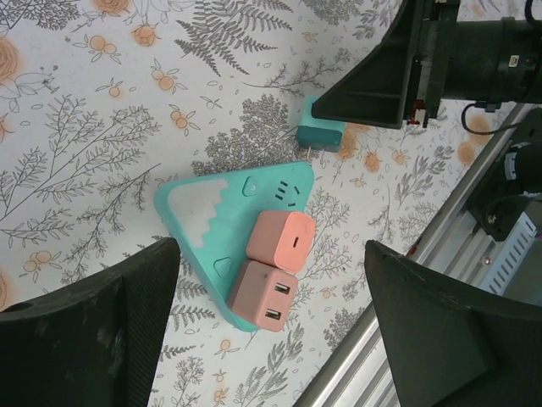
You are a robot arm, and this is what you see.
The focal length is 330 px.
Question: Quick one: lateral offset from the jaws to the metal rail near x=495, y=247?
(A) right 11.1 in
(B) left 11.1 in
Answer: (A) right 11.1 in

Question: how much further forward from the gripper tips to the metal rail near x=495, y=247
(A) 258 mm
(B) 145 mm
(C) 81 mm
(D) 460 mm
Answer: (B) 145 mm

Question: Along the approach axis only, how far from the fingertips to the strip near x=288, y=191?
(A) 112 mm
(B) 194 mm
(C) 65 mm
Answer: (A) 112 mm

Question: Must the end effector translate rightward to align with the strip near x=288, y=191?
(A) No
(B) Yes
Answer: (B) Yes

